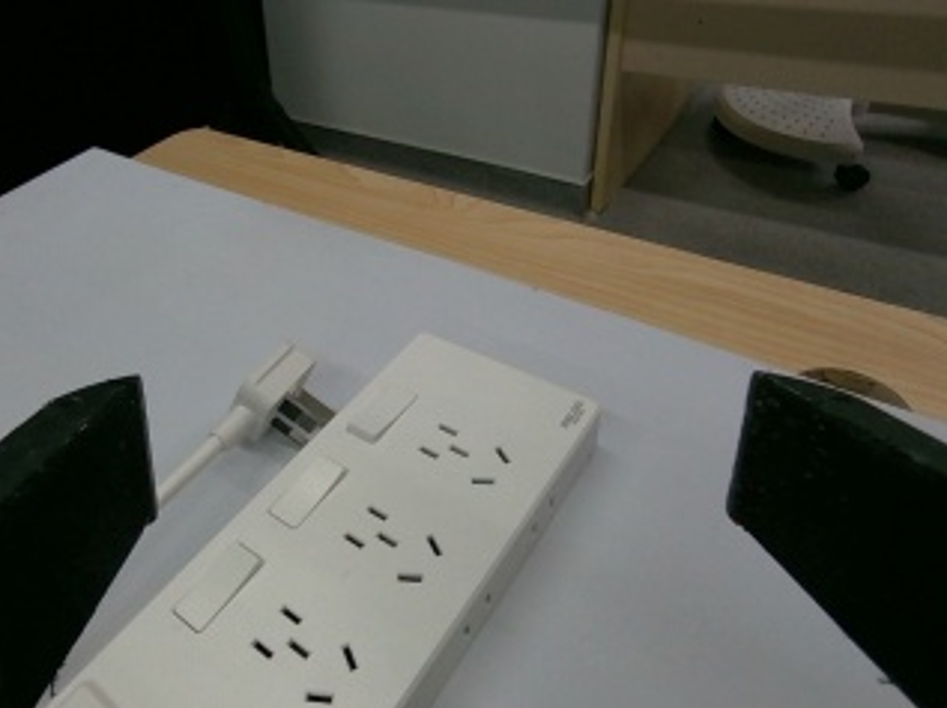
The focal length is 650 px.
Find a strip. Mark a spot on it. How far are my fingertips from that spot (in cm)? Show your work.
Where the fingertips would meet: at (435, 395), depth ~ 11.2 cm
Strip: at (380, 551), depth ~ 21.2 cm
Ahead = object depth - fingertip depth = 21.2 - 11.2 = 10.0 cm
Right of the fingertips ~ -1.0 cm
Down from the fingertips ~ 5.7 cm
Distance = sqrt(ahead**2 + right**2 + down**2) = sqrt(10.0**2 + (-1.0)**2 + 5.7**2) = 11.6 cm
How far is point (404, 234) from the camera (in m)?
0.43
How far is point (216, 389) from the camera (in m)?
0.31
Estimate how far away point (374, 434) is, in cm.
24.7
